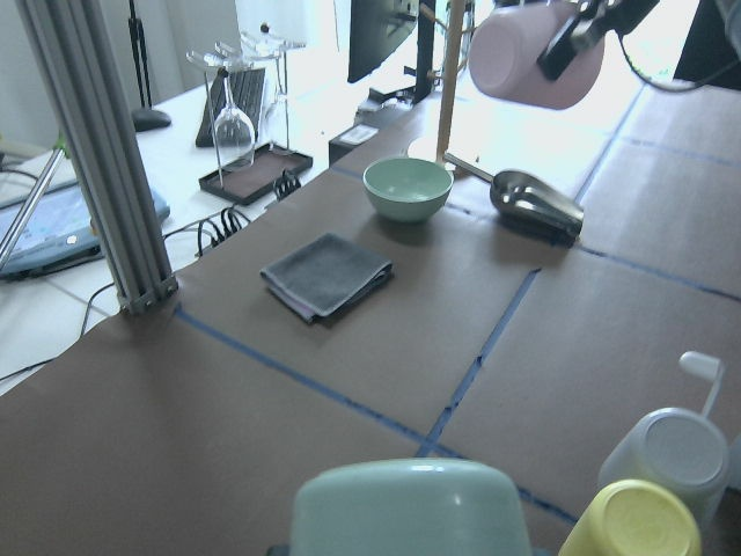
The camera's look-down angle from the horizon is 39 deg.
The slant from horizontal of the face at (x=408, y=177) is 60 deg.
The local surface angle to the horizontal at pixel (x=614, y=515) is 5 deg.
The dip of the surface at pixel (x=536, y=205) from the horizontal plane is 10 deg.
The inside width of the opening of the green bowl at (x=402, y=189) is 12.8 centimetres.
